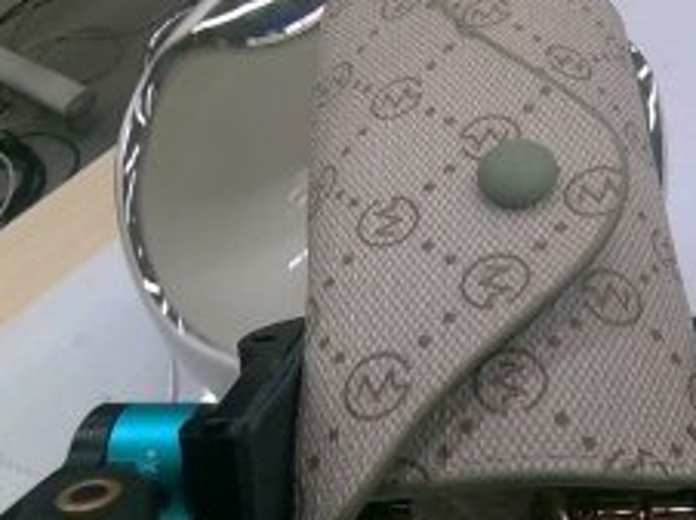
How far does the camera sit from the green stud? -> 9 cm
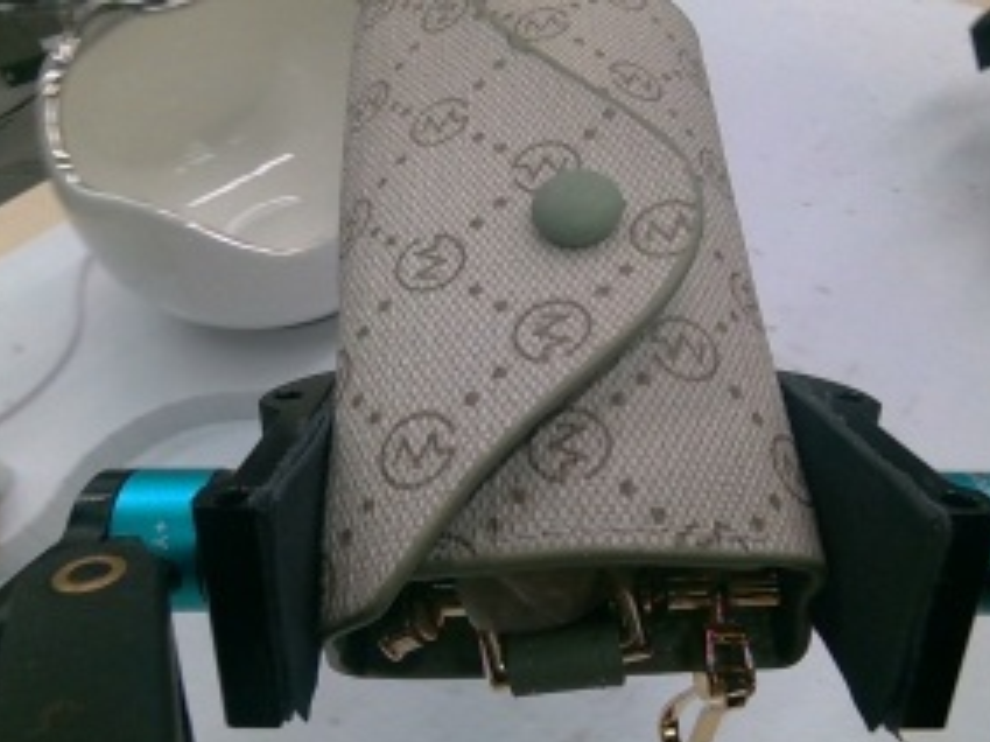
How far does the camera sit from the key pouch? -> 8 cm
